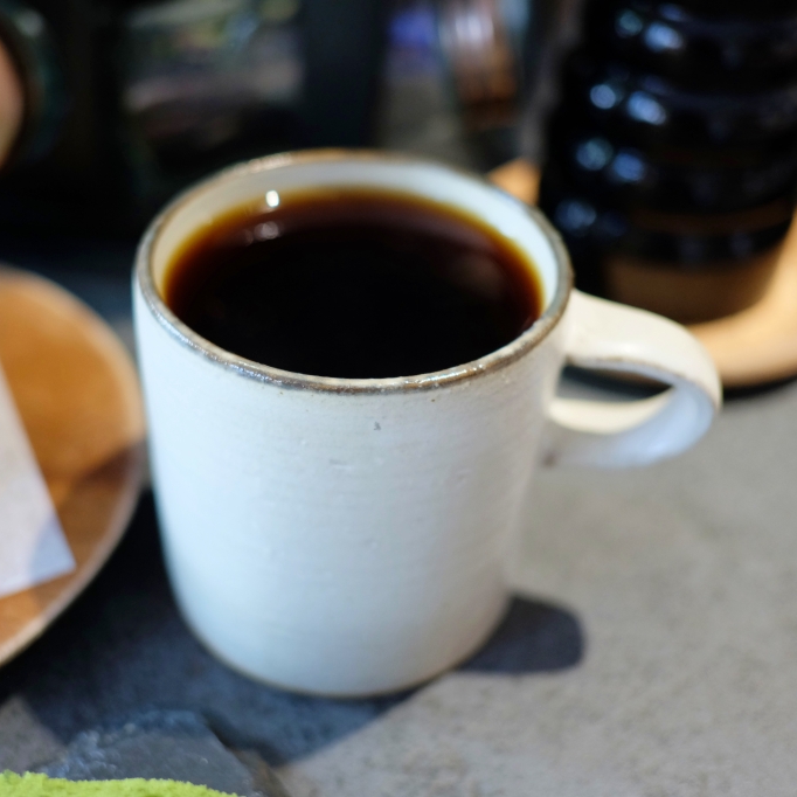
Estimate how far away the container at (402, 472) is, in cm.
20.0
